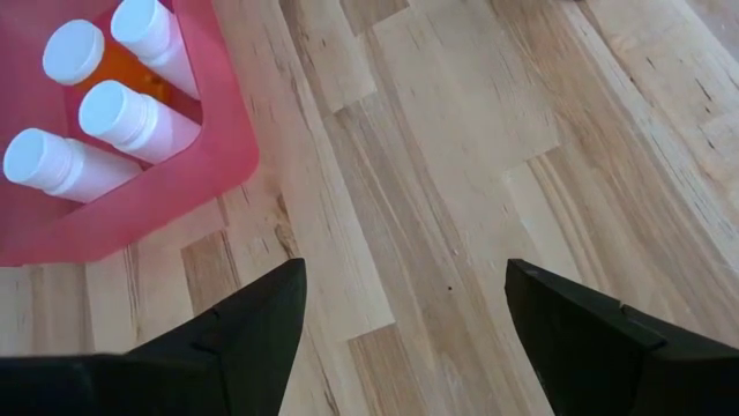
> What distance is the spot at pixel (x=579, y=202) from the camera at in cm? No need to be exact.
20
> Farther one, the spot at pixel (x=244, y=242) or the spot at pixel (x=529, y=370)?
spot at pixel (x=244, y=242)
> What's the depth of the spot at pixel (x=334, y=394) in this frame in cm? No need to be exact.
22
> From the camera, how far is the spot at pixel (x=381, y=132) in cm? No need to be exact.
24
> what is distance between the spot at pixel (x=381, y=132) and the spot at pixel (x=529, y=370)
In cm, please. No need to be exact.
16
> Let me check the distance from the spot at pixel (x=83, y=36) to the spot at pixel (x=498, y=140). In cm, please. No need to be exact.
28
